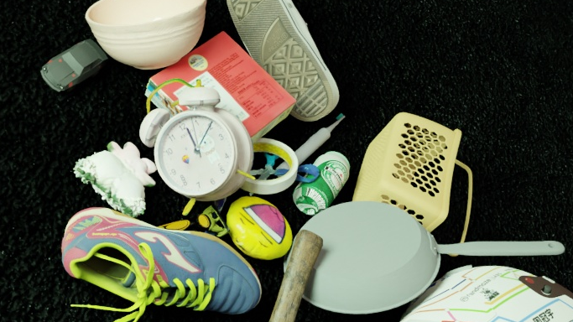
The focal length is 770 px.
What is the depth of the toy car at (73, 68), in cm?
93.8
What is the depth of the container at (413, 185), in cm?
113.5
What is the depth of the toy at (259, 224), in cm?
99.5
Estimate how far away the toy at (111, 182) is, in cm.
91.0
